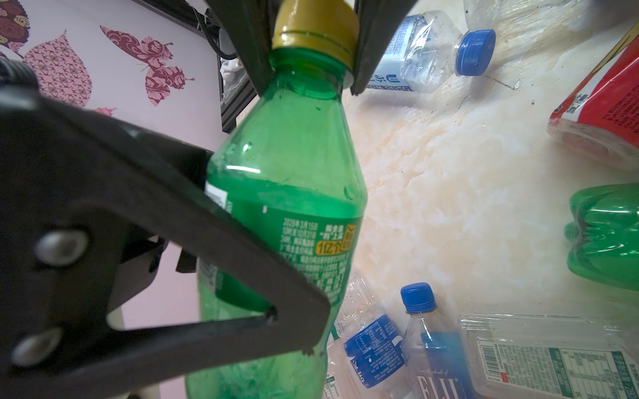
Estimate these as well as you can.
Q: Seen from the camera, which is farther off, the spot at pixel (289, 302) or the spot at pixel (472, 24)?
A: Looks like the spot at pixel (472, 24).
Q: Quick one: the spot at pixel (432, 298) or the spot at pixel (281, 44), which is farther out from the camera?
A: The farther one is the spot at pixel (432, 298).
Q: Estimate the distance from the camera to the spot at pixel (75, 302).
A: I'd say 5.3 centimetres.
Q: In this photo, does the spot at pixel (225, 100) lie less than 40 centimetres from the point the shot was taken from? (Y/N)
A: N.
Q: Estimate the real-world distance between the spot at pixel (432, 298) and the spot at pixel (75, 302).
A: Somewhere around 24.9 centimetres.
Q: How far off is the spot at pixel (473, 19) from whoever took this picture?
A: Close to 22.5 centimetres.
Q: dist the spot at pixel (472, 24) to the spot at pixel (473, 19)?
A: Roughly 0.5 centimetres in a straight line.
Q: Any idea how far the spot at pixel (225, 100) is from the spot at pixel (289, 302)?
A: Around 69.6 centimetres.
